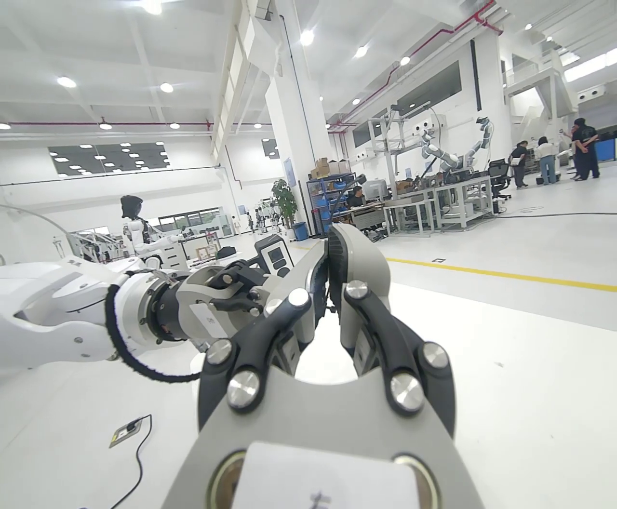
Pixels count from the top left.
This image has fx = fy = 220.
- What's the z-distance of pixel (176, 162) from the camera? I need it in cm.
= 650.6
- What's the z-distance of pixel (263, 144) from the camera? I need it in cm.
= 698.2
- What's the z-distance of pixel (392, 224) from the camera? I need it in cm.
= 423.4
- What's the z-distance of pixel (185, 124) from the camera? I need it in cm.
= 653.7
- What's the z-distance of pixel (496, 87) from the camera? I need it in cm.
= 485.4
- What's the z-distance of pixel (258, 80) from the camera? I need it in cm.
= 516.7
